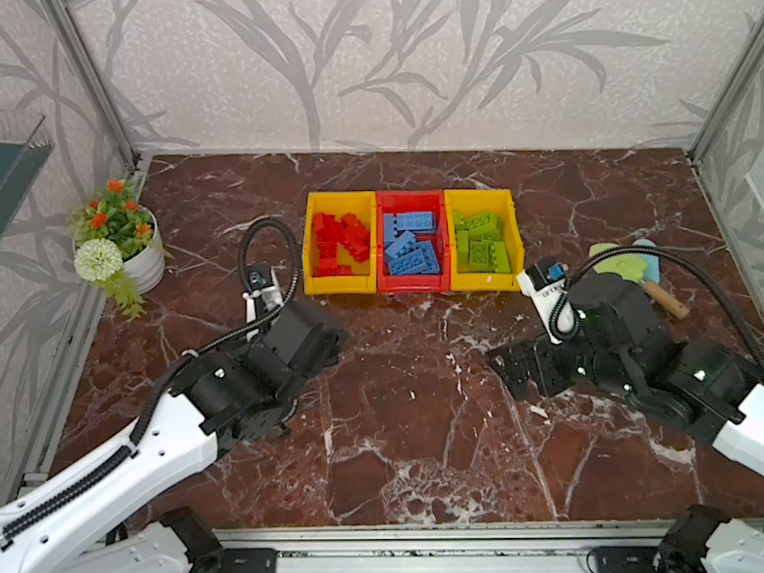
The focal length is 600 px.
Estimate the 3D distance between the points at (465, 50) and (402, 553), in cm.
80.9
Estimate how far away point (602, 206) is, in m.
1.153
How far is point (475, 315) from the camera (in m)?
0.998
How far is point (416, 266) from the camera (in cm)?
101.0
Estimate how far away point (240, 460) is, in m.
0.847
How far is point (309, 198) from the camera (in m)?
1.056
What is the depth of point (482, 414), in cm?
88.8
